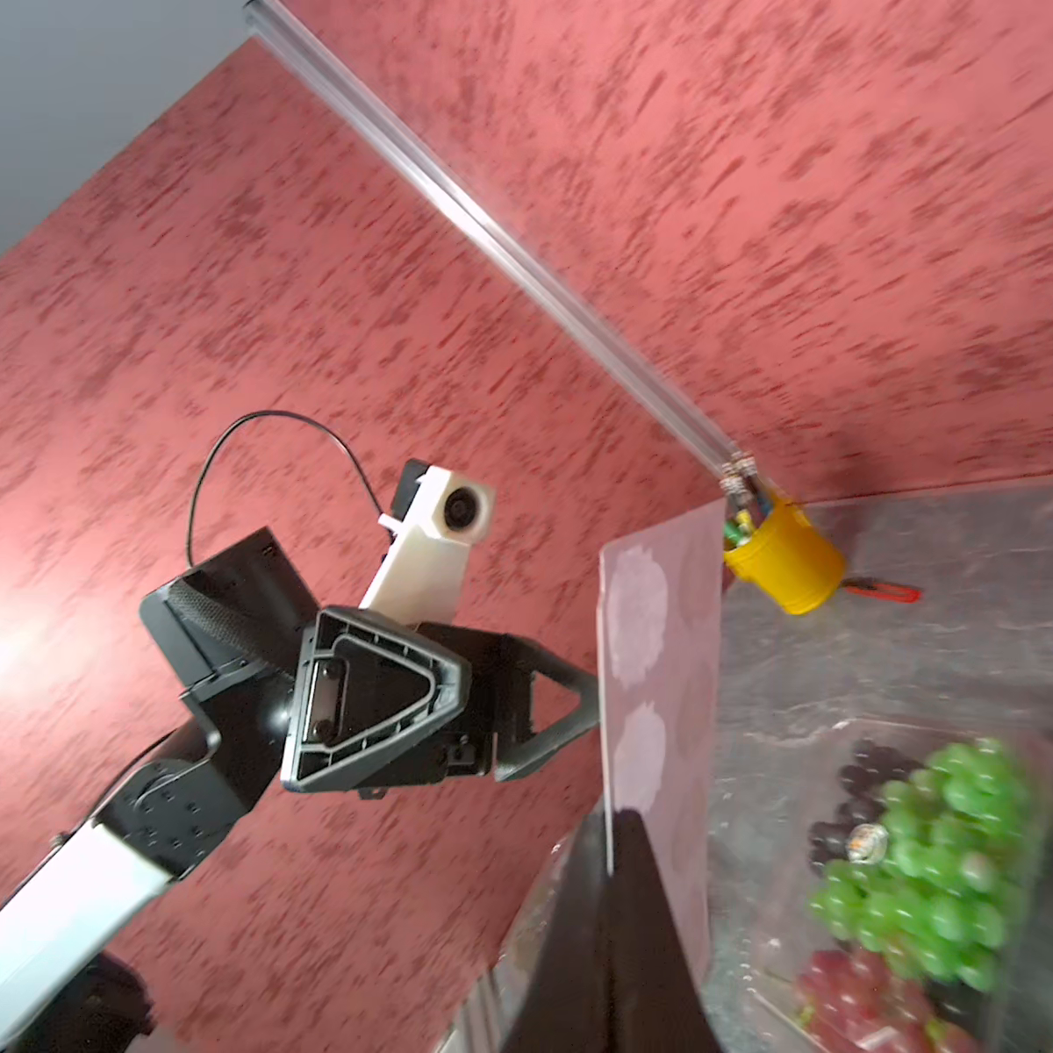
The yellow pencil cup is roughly 117 mm across.
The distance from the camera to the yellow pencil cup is 666 mm.
